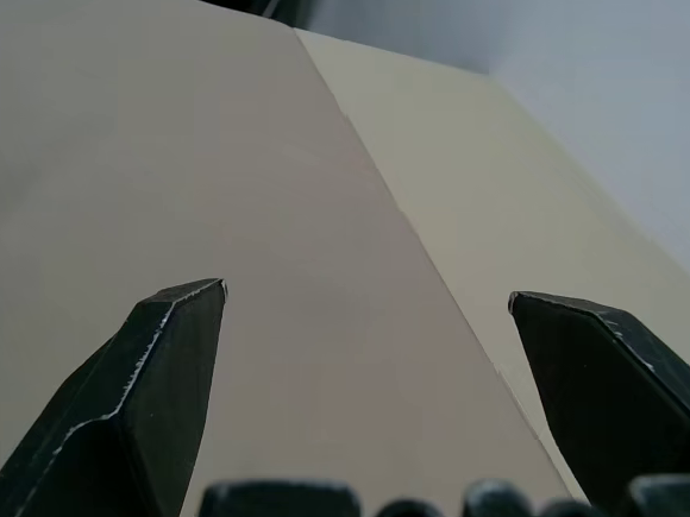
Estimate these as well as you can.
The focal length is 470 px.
Query: Checking: how far is pixel (118, 348) from my camera right now? Reply in plain English.
Result: Pixel (118, 348) lies at roughly 6.5 centimetres from the camera.
Query: Checking: how far is pixel (333, 108) from my camera right now? Reply in plain English.
Result: Pixel (333, 108) lies at roughly 54.3 centimetres from the camera.
Query: Checking: how far is pixel (578, 395) from my camera right now? Reply in plain English.
Result: Pixel (578, 395) lies at roughly 7.7 centimetres from the camera.
Query: Checking: how far is pixel (615, 345) from my camera right now? Reply in plain English.
Result: Pixel (615, 345) lies at roughly 6.9 centimetres from the camera.
Query: Checking: how far is pixel (646, 418) from my camera right now? Reply in plain English.
Result: Pixel (646, 418) lies at roughly 6.3 centimetres from the camera.
Query: Checking: how far is pixel (609, 323) from my camera right now? Reply in plain English.
Result: Pixel (609, 323) lies at roughly 7.2 centimetres from the camera.
